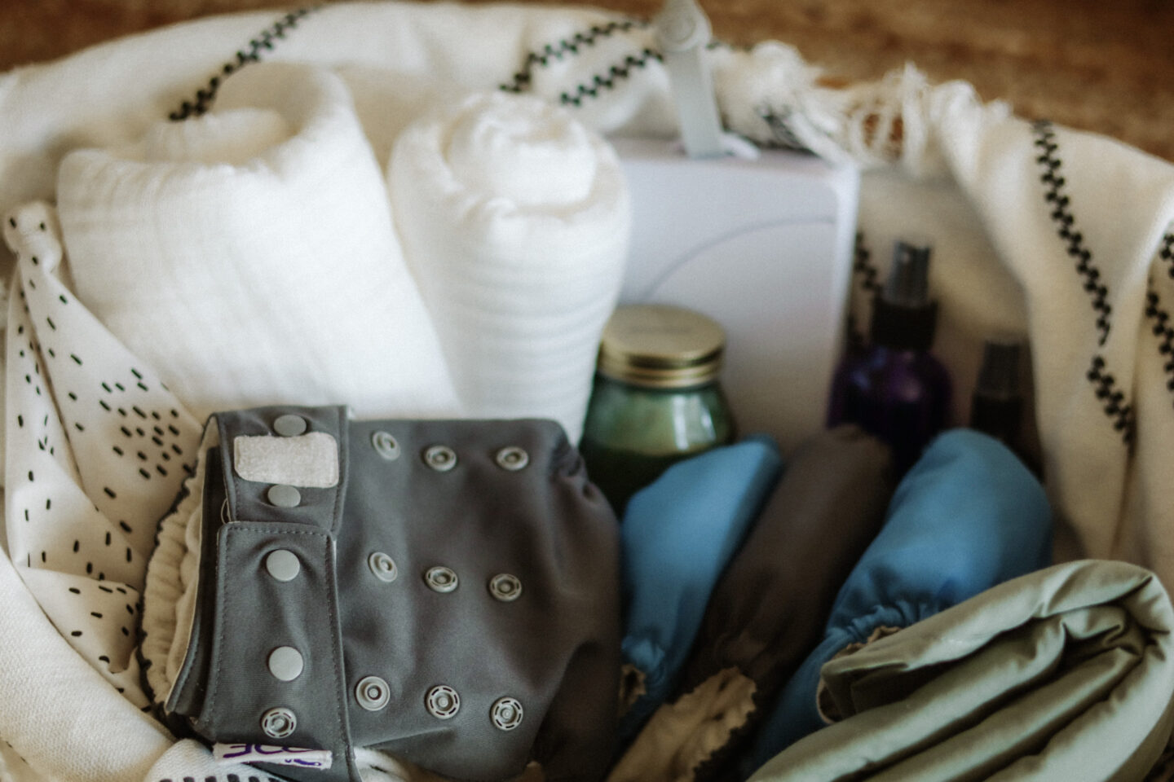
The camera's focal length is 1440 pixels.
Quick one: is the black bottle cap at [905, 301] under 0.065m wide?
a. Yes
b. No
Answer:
a
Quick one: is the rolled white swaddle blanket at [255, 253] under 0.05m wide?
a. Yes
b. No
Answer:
b
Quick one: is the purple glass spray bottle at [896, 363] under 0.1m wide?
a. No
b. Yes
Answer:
b
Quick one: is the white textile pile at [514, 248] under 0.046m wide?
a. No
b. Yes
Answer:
a
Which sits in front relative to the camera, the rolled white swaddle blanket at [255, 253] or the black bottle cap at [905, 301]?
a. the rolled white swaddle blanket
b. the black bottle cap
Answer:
a
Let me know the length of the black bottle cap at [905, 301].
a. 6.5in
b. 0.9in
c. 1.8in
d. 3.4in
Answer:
c
